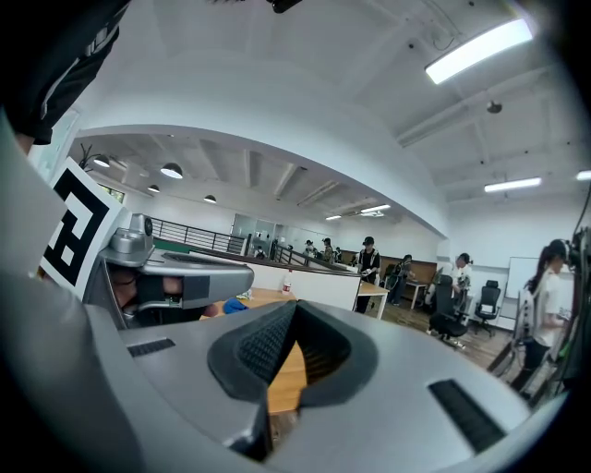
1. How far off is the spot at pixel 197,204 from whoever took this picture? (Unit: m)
5.173 m
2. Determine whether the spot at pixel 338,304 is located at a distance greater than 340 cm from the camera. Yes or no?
no
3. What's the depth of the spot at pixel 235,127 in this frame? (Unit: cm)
111.8 cm
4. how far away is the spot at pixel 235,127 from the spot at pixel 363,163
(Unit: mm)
1557 mm
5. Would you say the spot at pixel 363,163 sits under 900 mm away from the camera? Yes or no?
no
